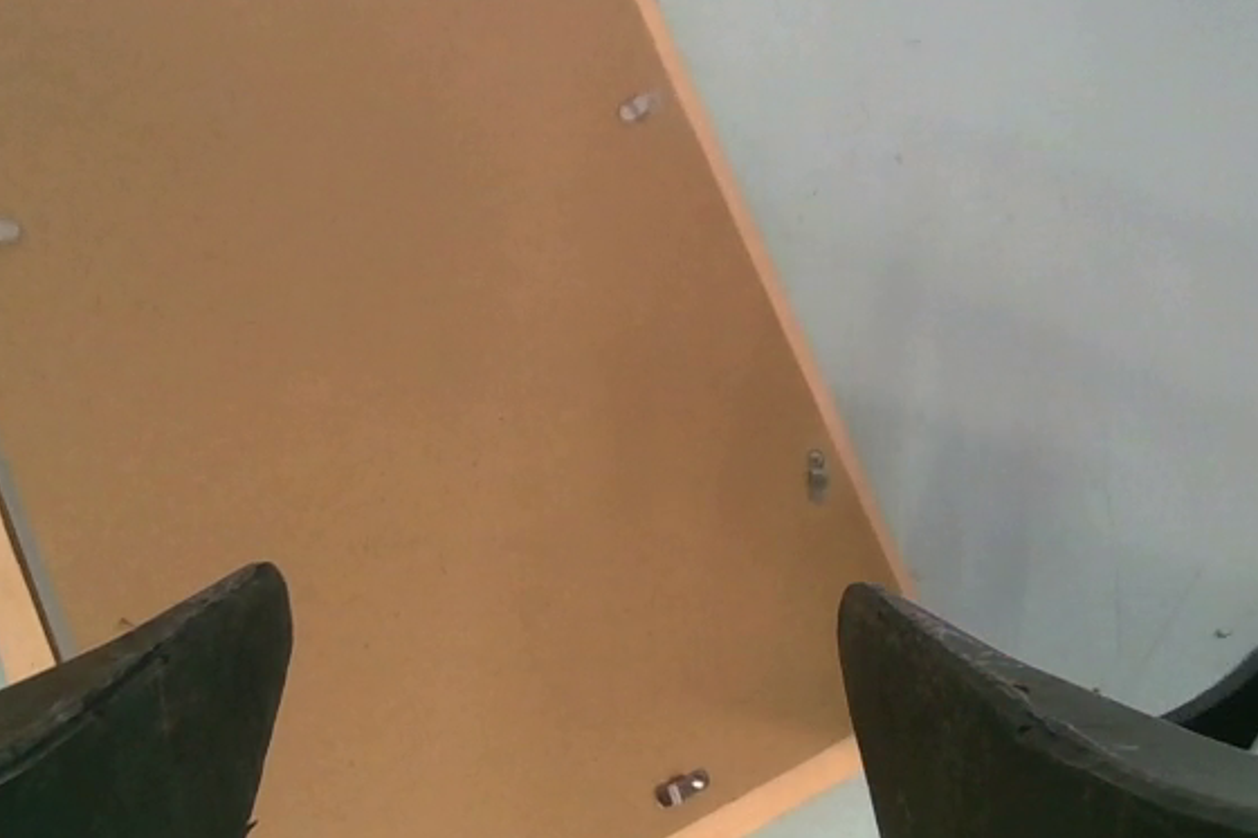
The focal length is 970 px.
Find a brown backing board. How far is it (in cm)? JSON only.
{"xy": [374, 329], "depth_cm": 38.7}
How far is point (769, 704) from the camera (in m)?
0.402
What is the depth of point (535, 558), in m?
0.388
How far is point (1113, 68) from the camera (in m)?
0.553
